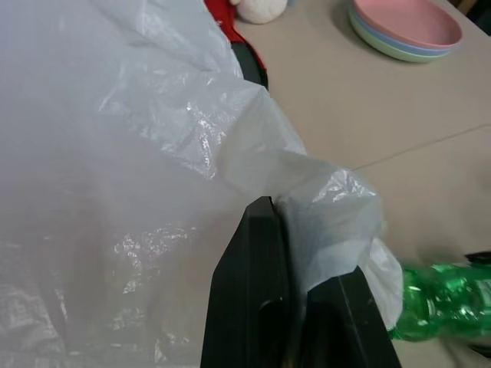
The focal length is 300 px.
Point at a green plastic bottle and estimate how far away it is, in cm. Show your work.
Location: (447, 297)
Opposite edges: (440, 264), (440, 335)
Size in the image = 335 - 264 = 71 px
Actual size ≈ 6.1 cm
Distance from the camera = focal length * actual size / size in the image = 300 * 6.1 / 71 = 25.8 cm
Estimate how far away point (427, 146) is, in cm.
40.0
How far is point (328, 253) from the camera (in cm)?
6.4
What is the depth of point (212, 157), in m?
0.119
